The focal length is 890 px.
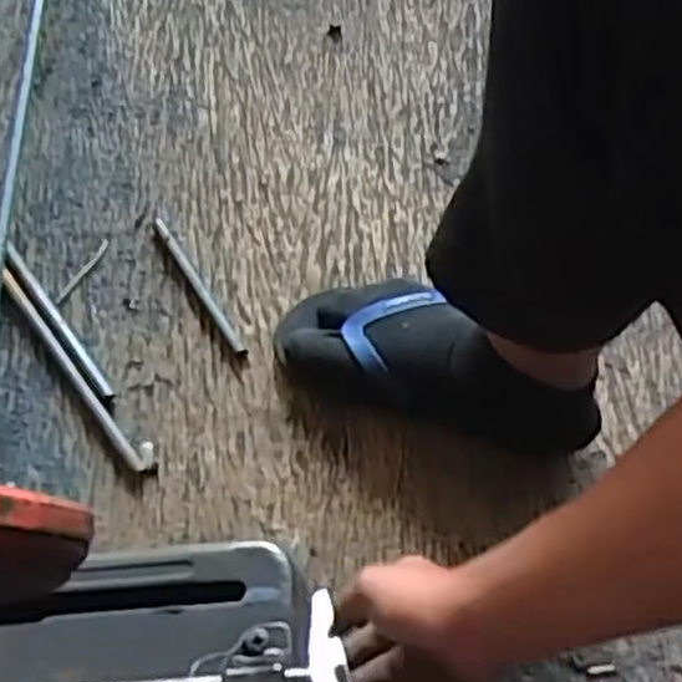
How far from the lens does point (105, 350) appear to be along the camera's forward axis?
0.763 metres

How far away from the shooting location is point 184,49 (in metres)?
0.873

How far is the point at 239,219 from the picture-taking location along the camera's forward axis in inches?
31.61

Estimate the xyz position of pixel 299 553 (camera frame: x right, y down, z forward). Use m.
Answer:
(-0.031, 0.158, 0.700)

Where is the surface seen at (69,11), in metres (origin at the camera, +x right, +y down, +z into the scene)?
(-0.284, -0.343, 0.900)

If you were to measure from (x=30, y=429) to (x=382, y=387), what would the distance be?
0.293 m

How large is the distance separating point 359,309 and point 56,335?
260 mm

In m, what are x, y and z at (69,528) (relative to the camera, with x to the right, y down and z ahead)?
(-0.113, 0.076, 0.384)

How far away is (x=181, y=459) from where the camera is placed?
0.725 meters

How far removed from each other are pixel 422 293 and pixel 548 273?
26.2 cm

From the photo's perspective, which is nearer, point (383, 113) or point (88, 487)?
point (88, 487)

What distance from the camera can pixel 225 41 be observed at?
0.876 m

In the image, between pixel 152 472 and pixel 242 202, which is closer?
pixel 152 472

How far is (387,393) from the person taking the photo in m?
0.680

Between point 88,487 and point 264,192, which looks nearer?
point 88,487

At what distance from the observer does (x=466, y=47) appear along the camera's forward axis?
862mm

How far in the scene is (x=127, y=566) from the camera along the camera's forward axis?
0.635 metres

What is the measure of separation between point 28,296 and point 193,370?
0.163 m

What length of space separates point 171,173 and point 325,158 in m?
0.145

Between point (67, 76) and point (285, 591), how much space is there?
549mm

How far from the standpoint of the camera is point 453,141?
0.825m
